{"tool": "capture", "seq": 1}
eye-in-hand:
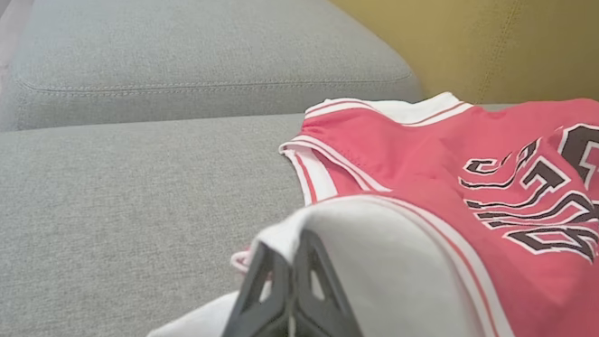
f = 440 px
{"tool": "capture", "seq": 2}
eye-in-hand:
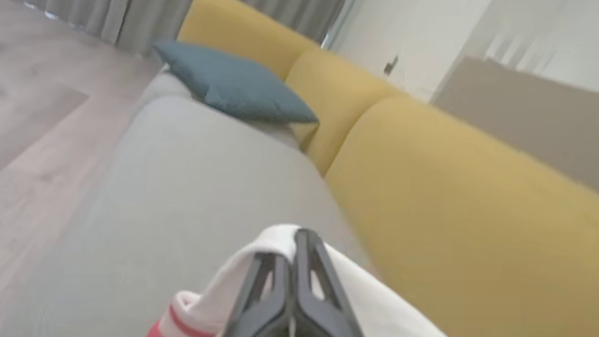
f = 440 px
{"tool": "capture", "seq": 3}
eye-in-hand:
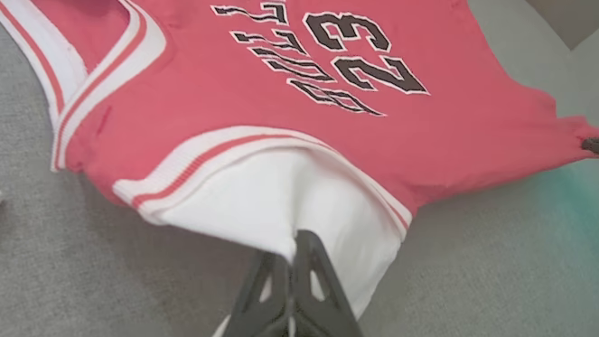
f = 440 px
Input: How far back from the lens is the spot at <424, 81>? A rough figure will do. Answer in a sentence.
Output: The spot at <424, 81> sits 362 mm from the camera.
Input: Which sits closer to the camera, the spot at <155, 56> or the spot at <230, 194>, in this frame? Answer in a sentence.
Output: Weighing the spot at <155, 56> against the spot at <230, 194> for camera distance, the nearer is the spot at <230, 194>.
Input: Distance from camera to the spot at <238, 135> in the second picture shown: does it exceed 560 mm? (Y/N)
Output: Y
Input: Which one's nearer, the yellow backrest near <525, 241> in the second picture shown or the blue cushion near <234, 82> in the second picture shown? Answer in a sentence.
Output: Of the blue cushion near <234, 82> in the second picture shown and the yellow backrest near <525, 241> in the second picture shown, the one nearer the lens is the yellow backrest.
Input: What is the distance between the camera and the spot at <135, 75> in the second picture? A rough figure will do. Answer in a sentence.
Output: The camera is separated from the spot at <135, 75> in the second picture by 2753 mm.
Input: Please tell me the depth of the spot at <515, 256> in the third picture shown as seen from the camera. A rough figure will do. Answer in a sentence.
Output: The spot at <515, 256> in the third picture shown has a depth from the camera of 327 mm.
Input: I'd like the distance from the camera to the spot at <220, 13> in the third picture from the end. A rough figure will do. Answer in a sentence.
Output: From the lens, the spot at <220, 13> in the third picture from the end is about 655 mm away.
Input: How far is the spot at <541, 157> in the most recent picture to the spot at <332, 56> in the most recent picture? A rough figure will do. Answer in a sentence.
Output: Between the spot at <541, 157> in the most recent picture and the spot at <332, 56> in the most recent picture, the distance is 178 mm.
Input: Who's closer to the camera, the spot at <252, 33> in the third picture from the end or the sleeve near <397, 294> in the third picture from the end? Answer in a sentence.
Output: Of the two, the spot at <252, 33> in the third picture from the end and the sleeve near <397, 294> in the third picture from the end, the one nearest the camera is the sleeve near <397, 294> in the third picture from the end.
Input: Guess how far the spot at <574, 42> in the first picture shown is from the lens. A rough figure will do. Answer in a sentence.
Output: The spot at <574, 42> in the first picture shown appears at a camera distance of 610 mm.
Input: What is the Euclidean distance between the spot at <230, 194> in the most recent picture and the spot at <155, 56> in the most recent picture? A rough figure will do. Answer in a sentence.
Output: Measured point to point, the spot at <230, 194> in the most recent picture and the spot at <155, 56> in the most recent picture are 127 mm apart.
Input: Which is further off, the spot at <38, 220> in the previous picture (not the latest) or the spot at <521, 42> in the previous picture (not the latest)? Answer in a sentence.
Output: Looking at the spot at <38, 220> in the previous picture (not the latest) and the spot at <521, 42> in the previous picture (not the latest), the one further back is the spot at <521, 42> in the previous picture (not the latest).
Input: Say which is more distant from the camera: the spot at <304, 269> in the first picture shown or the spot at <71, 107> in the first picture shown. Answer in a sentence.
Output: Between the spot at <71, 107> in the first picture shown and the spot at <304, 269> in the first picture shown, the one that lies farther from the camera is the spot at <71, 107> in the first picture shown.
